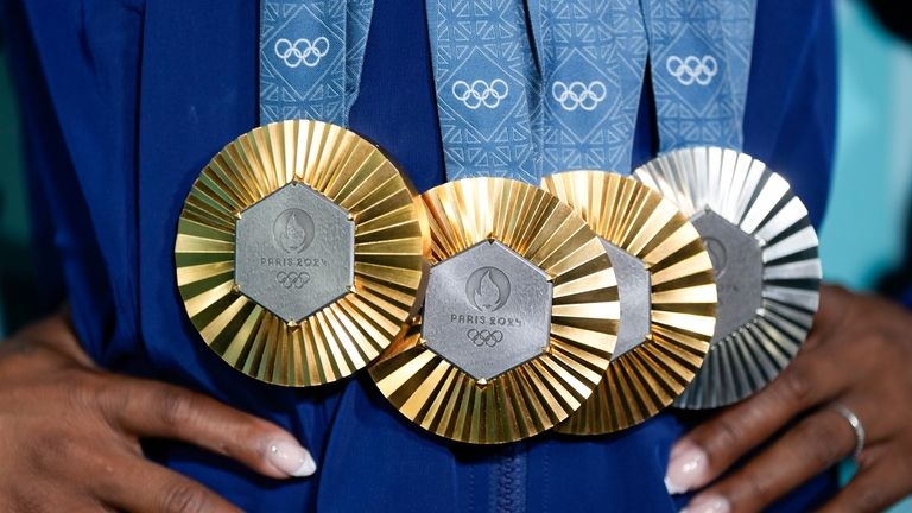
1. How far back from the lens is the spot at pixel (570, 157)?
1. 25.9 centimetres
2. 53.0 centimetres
2
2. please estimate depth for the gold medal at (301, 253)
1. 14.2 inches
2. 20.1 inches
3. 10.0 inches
2
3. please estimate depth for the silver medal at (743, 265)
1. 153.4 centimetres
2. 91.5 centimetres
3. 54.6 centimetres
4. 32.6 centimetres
3
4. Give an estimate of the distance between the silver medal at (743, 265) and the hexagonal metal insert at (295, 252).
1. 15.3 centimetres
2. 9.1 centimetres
1
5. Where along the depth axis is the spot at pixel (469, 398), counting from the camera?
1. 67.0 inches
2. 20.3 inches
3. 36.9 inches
2
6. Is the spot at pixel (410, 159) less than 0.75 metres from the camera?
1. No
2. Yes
2
